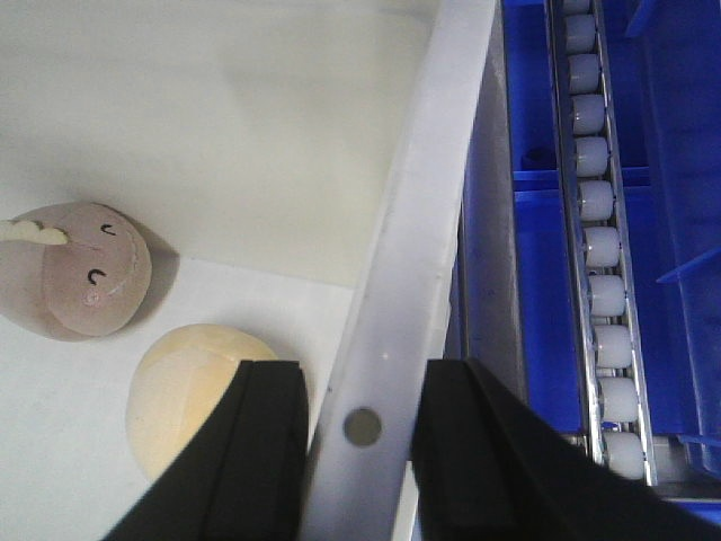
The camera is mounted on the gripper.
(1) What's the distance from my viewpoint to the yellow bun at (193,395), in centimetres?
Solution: 28.4 cm.
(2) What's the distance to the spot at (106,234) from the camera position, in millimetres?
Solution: 324 mm.
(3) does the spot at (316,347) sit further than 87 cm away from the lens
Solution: No.
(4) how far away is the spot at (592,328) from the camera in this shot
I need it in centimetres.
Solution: 39.7 cm.
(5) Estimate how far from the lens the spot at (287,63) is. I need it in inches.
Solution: 6.9 in.
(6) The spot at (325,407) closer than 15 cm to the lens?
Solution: Yes.
